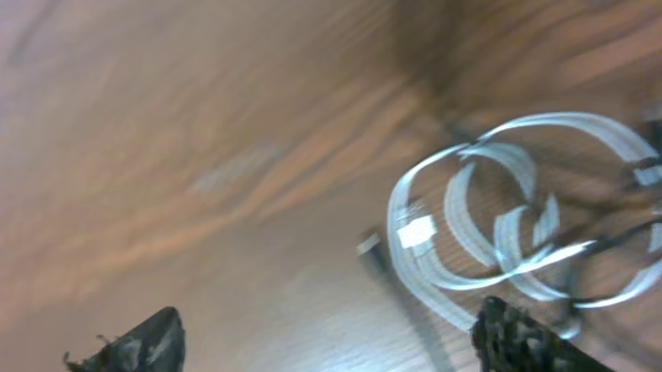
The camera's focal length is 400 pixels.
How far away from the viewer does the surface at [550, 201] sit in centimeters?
26.0
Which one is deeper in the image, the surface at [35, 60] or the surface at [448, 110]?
surface at [35, 60]
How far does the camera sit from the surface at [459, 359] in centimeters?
26.3
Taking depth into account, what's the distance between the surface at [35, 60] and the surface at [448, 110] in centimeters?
38.6
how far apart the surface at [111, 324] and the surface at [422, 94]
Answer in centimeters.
31.4
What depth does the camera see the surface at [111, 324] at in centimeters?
33.0
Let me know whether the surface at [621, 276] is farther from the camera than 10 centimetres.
yep
